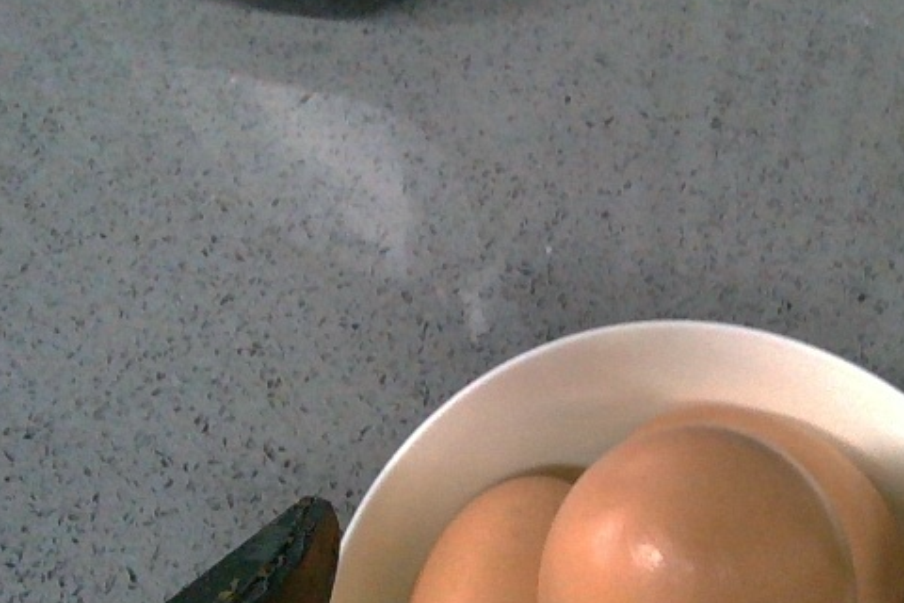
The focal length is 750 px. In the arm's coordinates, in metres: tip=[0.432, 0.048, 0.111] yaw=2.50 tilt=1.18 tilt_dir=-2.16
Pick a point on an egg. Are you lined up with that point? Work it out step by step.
Egg: pixel (697, 575)
Spot straight below the gripper: (625, 518)
Error right in the picture ≈ 0.008 m
Error up in the picture ≈ -0.010 m
Picture right, in the arm's axes = (cos(yaw), sin(yaw)) = (cos(2.50), sin(2.50)) = (-0.801, 0.598)
Picture up, in the arm's axes = (-sin(yaw), cos(yaw)) = (-0.598, -0.801)
Move = error right · picture right + error up · picture up = 0.008 · (-0.801, 0.598) + (-0.010) · (-0.598, -0.801) = (0.000, 0.013) m
New position = tip + move = (0.432, 0.048) + (0.000, 0.013) = (0.432, 0.061) m
Distance to move = √(0.000² + 0.013²) = 0.013 m
Lined up (within 0.02 m)? 0.013 < 0.02, so yes
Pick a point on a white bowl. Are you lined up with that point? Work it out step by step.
White bowl: pixel (596, 379)
Spot straight below the gripper: (625, 518)
Error right in the picture ≈ -0.006 m
Error up in the picture ≈ 0.041 m
Picture right, in the arm's axes = (cos(yaw), sin(yaw)) = (cos(2.50), sin(2.50)) = (-0.801, 0.598)
Picture up, in the arm's axes = (-sin(yaw), cos(yaw)) = (-0.598, -0.801)
Move = error right · picture right + error up · picture up = -0.006 · (-0.801, 0.598) + 0.041 · (-0.598, -0.801) = (-0.020, -0.036) m
New position = tip + move = (0.432, 0.048) + (-0.020, -0.036) = (0.412, 0.012) m
Distance to move = √((-0.020)² + (-0.036)²) = 0.041 m
Lined up (within 0.02 m)? 0.041 ≥ 0.02, so no
